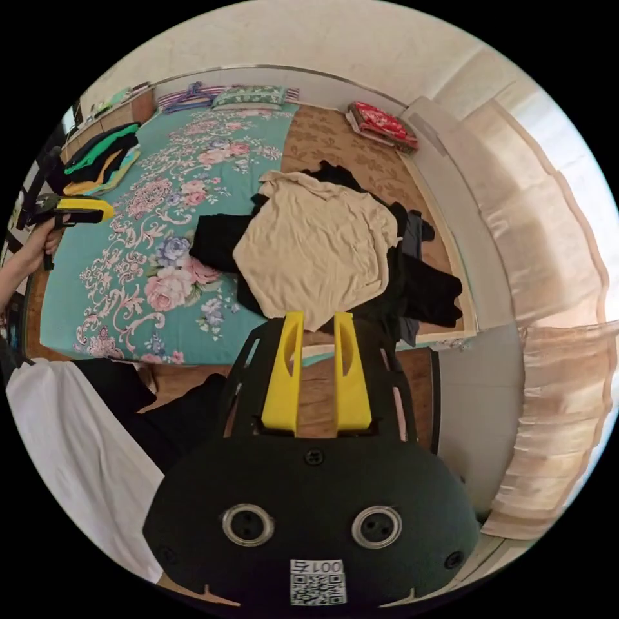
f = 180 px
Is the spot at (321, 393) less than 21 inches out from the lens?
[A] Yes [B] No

B

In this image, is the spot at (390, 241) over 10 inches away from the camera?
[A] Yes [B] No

A

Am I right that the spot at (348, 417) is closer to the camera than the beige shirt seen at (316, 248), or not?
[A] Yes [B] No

A

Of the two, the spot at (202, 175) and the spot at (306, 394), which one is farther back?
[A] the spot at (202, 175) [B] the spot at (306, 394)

B

